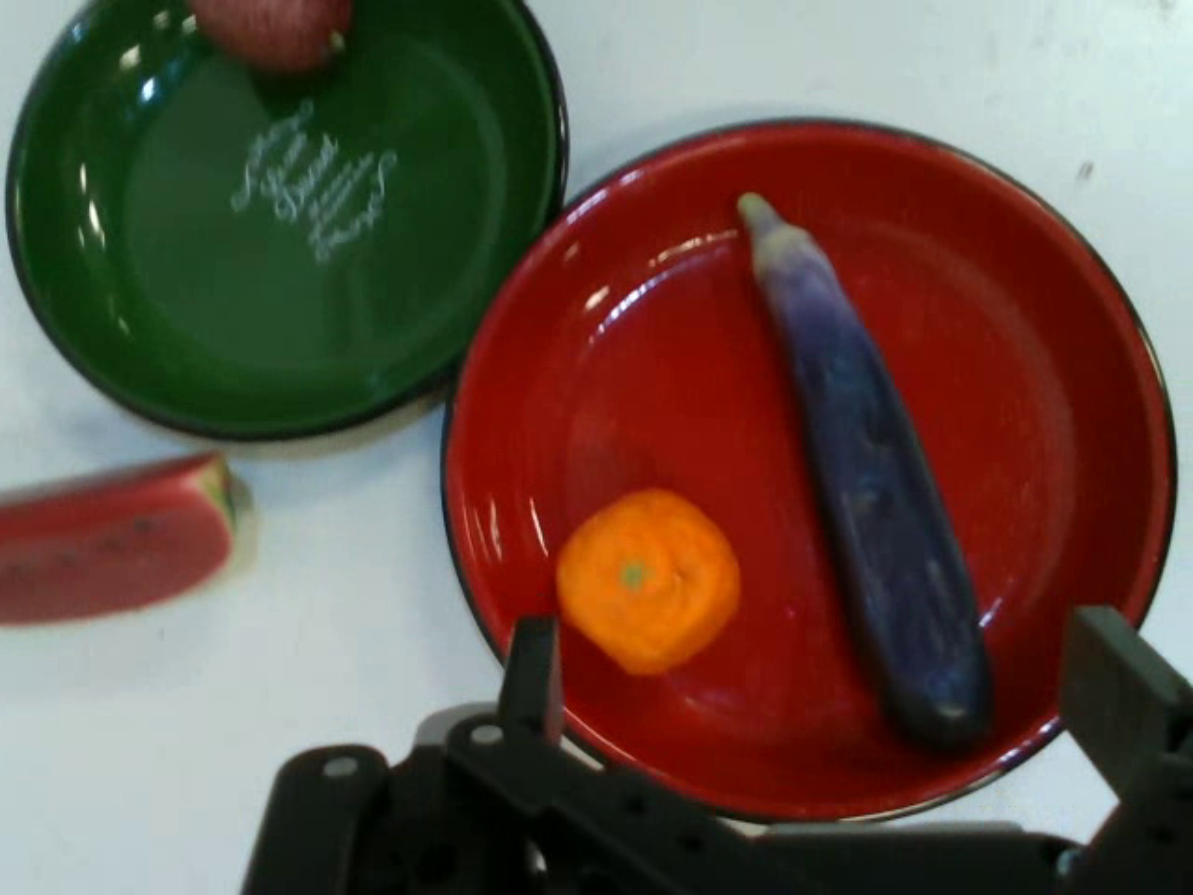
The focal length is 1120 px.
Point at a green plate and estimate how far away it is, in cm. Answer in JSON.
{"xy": [207, 317], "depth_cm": 45.8}
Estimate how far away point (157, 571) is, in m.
0.401
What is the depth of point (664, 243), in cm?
43.2
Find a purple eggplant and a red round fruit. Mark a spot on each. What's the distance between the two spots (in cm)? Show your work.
Purple eggplant: pixel (871, 489), depth ≈ 37.9 cm
Red round fruit: pixel (276, 28), depth ≈ 42.7 cm
Gap in the image plane ≈ 27.3 cm
Depth gap = 42.7 − 37.9 = 4.8 cm
Total distance = √(gap in the image plane² + depth gap²) = √(27.3² + 4.8²) = 27.7 cm
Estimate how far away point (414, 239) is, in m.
0.454
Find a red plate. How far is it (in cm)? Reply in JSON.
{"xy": [1046, 375], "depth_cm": 40.8}
